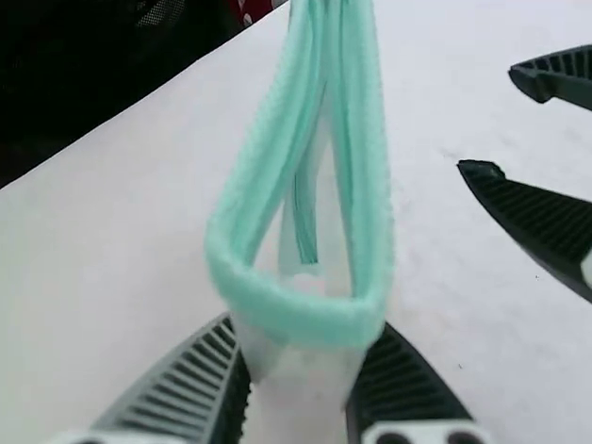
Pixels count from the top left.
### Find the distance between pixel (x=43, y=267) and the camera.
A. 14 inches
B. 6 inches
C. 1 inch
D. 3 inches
A

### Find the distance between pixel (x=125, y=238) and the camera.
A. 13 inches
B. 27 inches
A

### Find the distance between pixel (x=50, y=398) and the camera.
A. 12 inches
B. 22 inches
A

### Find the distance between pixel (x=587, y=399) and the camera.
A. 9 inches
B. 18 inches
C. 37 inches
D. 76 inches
A

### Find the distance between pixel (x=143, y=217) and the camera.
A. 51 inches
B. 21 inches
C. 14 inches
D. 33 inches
C

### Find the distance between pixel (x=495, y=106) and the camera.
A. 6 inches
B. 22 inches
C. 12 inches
C

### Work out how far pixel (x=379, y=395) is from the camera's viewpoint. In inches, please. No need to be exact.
3 inches.

